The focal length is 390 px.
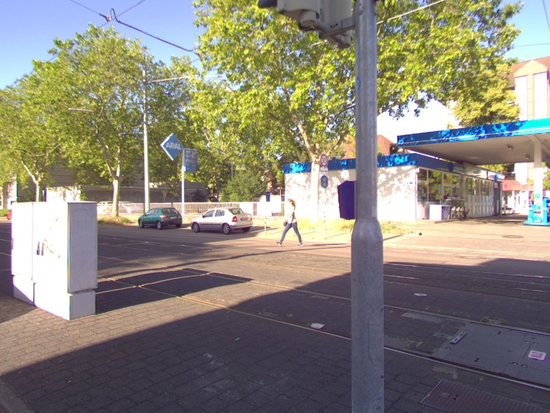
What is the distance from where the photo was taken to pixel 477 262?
9551mm

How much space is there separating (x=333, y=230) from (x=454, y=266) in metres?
11.6

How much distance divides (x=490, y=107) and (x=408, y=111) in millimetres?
37884

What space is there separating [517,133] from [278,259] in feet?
52.9

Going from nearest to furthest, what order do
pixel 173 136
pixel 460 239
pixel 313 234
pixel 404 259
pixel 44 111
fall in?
pixel 404 259 → pixel 460 239 → pixel 313 234 → pixel 44 111 → pixel 173 136

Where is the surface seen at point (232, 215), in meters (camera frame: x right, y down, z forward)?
(-2.28, 0.47, 21.15)

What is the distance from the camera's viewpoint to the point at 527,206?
157ft

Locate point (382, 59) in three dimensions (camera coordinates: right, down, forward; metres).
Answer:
(0.53, -0.71, 1.96)

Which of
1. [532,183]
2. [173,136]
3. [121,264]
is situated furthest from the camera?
[532,183]

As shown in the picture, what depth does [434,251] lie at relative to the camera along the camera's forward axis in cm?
1312

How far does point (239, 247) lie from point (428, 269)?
20.5 ft

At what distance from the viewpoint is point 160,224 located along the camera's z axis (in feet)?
83.4

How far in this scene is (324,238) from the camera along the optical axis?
18.4m

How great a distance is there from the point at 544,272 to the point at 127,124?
29.8m

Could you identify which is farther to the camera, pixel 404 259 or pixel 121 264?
pixel 404 259

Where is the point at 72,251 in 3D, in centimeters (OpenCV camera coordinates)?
(-242, 52, 462)

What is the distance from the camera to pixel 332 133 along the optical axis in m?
22.4

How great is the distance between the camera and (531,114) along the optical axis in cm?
5034

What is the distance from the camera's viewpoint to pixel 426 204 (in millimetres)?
24347

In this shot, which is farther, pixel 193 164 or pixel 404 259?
pixel 193 164

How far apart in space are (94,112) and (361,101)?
3219 cm

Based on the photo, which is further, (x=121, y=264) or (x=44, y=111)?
(x=44, y=111)

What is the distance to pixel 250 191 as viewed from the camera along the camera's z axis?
104ft
